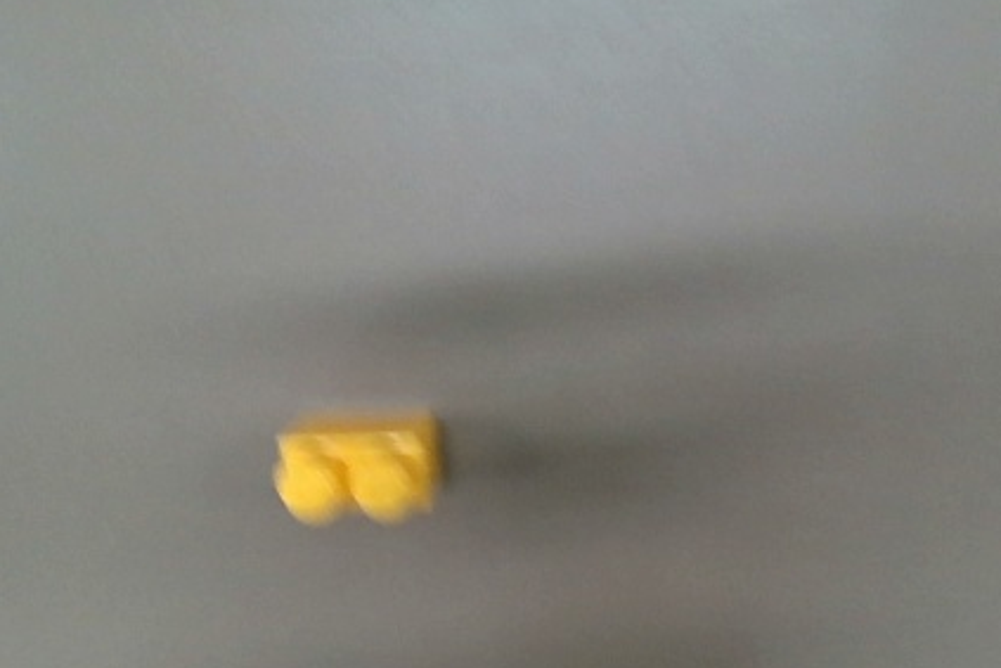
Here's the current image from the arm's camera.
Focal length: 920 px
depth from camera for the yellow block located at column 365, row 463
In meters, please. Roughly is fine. 0.40 m from the camera.
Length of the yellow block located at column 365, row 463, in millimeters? Estimated 74 mm.
